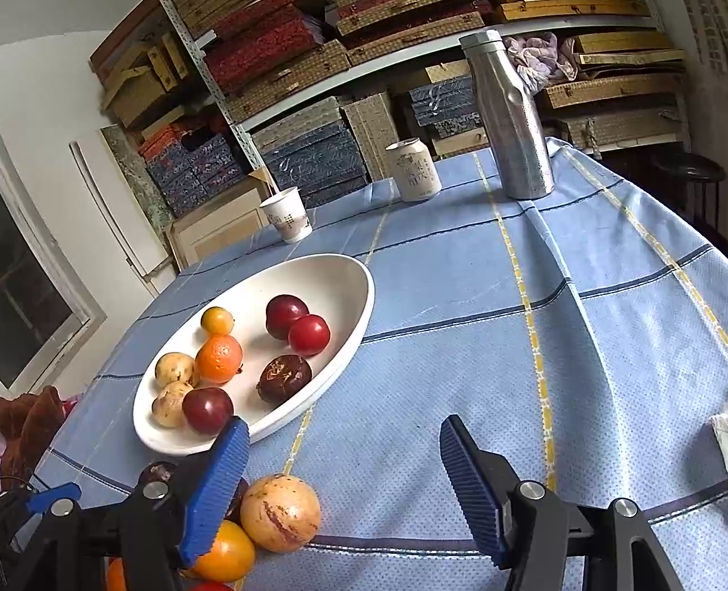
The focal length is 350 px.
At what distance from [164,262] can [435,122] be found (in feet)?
4.71

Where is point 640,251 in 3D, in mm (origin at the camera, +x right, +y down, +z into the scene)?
(229, -43, 220)

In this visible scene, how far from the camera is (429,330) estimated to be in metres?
0.26

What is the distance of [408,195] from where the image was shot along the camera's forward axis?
50.7cm

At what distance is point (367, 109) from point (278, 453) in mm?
1341

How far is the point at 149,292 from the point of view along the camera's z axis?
147.3 centimetres

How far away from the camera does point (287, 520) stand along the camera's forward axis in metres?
0.14

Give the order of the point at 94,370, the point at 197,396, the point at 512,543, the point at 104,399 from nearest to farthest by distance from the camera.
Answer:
the point at 512,543, the point at 197,396, the point at 104,399, the point at 94,370

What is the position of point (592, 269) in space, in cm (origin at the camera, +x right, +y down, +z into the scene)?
(18.4, -2.6, 23.7)

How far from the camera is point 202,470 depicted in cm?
7.8

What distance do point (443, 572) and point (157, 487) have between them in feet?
0.41

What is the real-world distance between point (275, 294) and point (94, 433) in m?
0.32

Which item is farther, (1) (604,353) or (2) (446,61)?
(2) (446,61)

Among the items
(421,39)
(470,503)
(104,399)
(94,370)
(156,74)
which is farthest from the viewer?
(156,74)

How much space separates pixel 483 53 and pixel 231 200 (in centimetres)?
132.4

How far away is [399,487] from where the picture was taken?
16.2 centimetres

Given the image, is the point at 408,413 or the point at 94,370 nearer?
the point at 408,413

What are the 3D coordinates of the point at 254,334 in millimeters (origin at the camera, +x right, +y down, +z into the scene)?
(-114, 39, 349)

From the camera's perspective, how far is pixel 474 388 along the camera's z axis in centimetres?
19.7

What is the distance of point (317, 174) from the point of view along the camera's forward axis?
1.41 metres

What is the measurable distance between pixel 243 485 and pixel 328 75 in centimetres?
135.8

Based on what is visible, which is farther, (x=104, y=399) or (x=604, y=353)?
(x=104, y=399)

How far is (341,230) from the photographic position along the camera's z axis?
0.54m
